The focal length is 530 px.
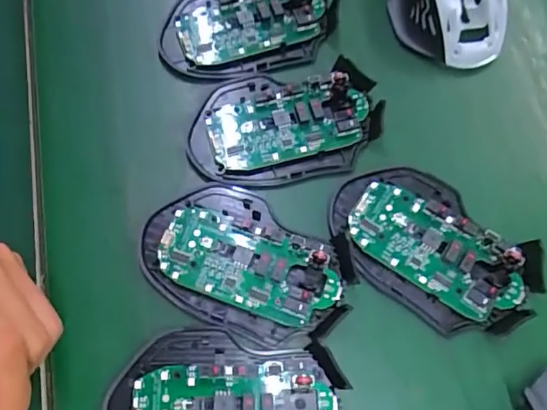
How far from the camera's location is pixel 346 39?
35.1 cm

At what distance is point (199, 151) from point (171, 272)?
75 millimetres

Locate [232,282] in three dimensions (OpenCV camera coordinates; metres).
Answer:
(-0.022, 0.041, 0.283)

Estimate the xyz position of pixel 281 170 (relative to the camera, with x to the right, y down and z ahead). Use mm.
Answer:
(5, -20, 312)

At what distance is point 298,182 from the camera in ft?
1.03

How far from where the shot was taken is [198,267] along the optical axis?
28.5 cm

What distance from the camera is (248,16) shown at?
343 millimetres

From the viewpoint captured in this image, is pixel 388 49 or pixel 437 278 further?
pixel 388 49

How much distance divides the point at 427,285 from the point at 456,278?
1.7 centimetres

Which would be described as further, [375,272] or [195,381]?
[375,272]

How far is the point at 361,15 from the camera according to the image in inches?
13.83

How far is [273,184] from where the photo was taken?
1.019ft

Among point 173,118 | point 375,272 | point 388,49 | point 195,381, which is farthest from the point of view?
point 388,49

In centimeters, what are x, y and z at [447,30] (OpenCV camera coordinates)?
(11.0, -11.0, 33.9)

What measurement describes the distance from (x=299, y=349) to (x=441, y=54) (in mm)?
206

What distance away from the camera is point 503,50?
0.35 metres

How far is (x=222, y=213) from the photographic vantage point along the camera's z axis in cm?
29.6

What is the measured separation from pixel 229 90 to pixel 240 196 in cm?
7.2

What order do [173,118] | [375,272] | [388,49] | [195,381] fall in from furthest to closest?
[388,49] > [173,118] > [375,272] > [195,381]

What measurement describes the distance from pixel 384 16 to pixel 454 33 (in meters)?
0.05

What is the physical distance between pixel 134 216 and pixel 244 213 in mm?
63

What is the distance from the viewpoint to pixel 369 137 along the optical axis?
0.33 m
